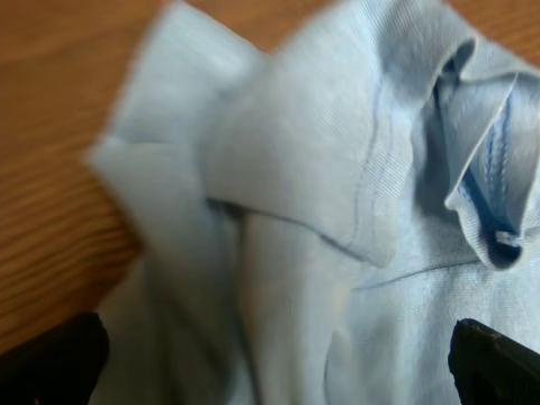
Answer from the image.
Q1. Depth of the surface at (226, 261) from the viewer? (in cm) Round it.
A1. 13

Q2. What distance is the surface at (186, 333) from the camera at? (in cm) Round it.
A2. 13

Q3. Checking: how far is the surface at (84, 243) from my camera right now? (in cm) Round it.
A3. 13

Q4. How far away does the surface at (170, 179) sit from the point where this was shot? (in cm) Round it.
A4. 13

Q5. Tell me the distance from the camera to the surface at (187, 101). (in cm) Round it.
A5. 14

